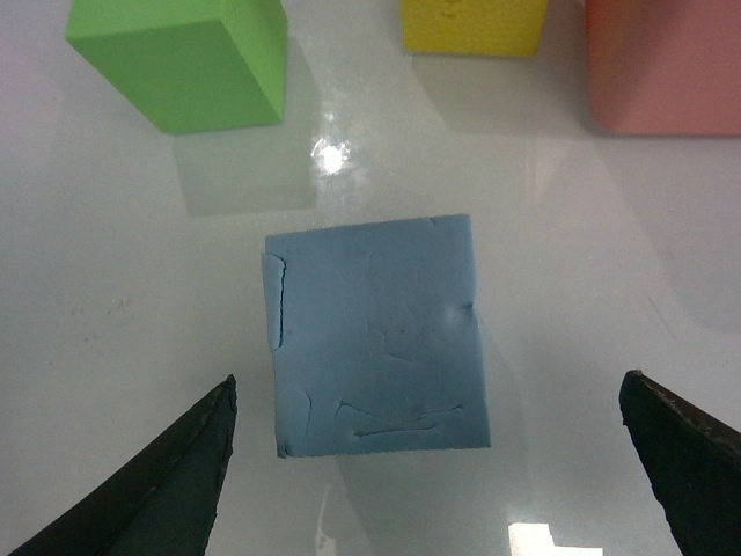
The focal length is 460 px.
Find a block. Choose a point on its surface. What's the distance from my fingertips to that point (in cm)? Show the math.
Where the fingertips would meet: at (407, 387), depth: about 10.0 cm
Block: at (199, 64), depth: about 17.4 cm
Forward = object depth - fingertip depth = 17.4 - 10.0 = 7.4 cm
Right of the fingertips: about -7.3 cm
Down from the fingertips: about -10.6 cm
Distance = sqrt(forward^2 + right^2 + down^2) = sqrt(7.4^2 + (-7.3)^2 + (-10.6)^2) = 14.8 cm
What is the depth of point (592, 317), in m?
0.175
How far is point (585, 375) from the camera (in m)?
0.170
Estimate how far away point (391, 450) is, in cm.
10.4
